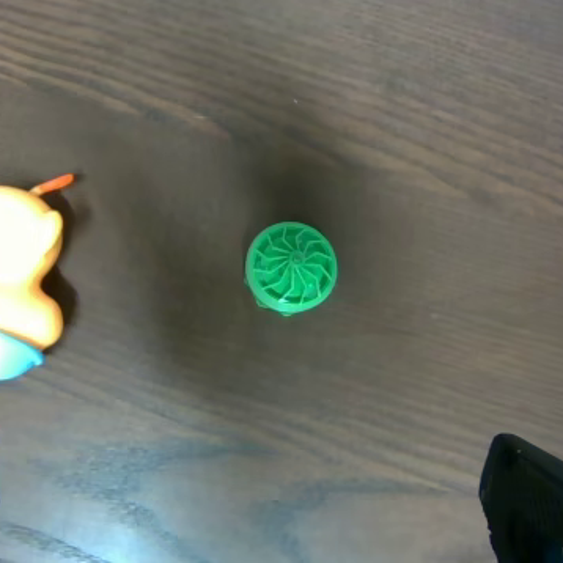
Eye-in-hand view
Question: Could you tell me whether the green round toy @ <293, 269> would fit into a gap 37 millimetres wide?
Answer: no

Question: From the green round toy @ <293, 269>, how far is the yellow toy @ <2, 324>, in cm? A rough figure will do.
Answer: ~15 centimetres

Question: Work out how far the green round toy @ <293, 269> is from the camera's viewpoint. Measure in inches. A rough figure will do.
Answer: ~11 inches

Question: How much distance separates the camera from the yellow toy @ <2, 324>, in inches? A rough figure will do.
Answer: ~10 inches

